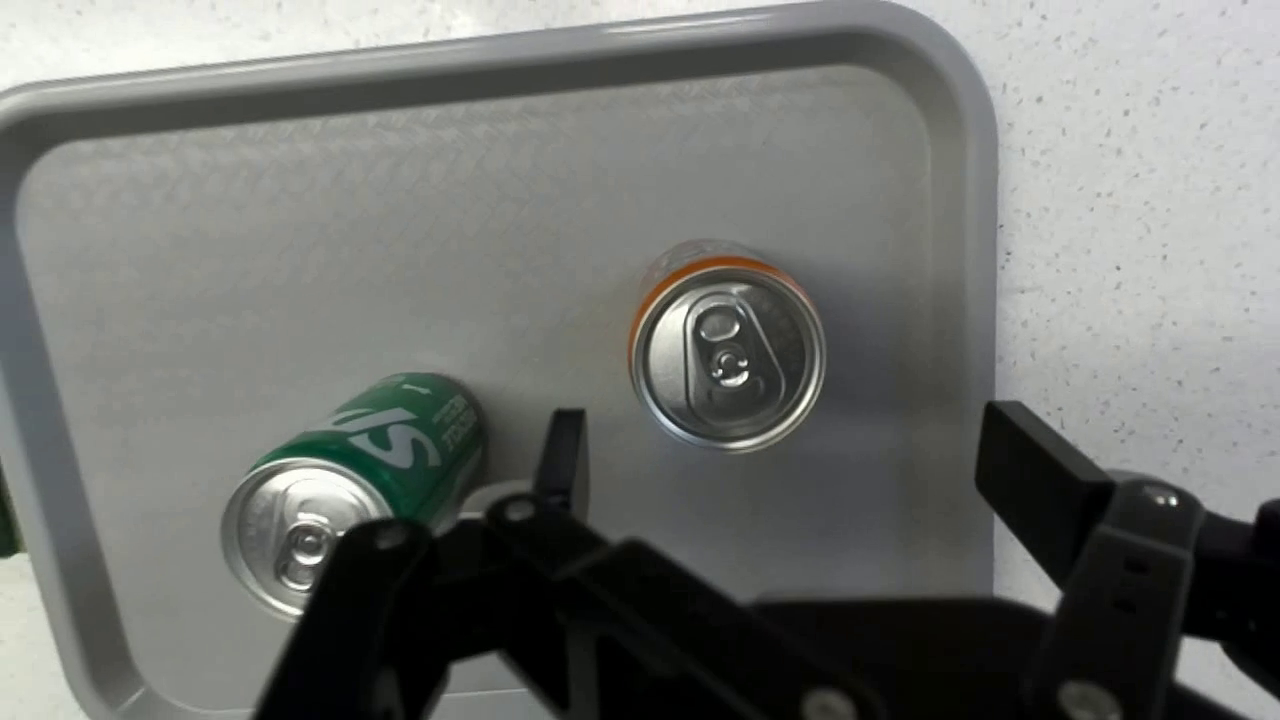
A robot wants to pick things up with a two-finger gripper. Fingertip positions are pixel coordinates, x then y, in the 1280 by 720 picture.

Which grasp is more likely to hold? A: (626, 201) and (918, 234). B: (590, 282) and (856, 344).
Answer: B

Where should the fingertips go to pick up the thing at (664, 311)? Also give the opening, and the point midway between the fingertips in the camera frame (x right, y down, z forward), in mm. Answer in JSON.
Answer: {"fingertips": [[606, 382], [830, 285]], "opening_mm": 76, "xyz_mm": [22, -5, 229]}

